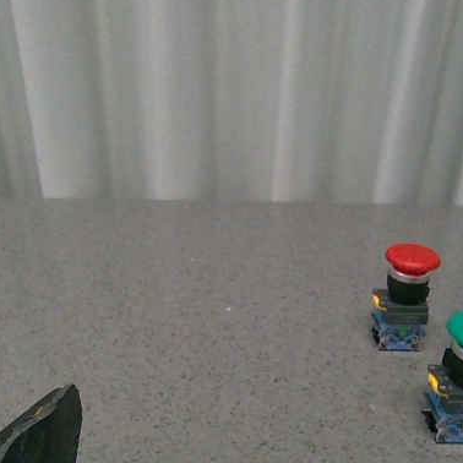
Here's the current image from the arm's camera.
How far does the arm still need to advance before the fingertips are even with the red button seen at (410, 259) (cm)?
23.1 cm ahead.

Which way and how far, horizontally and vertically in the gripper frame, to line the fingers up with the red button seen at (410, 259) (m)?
It's 0.119 m to the right and 0.081 m down in the gripper's frame.

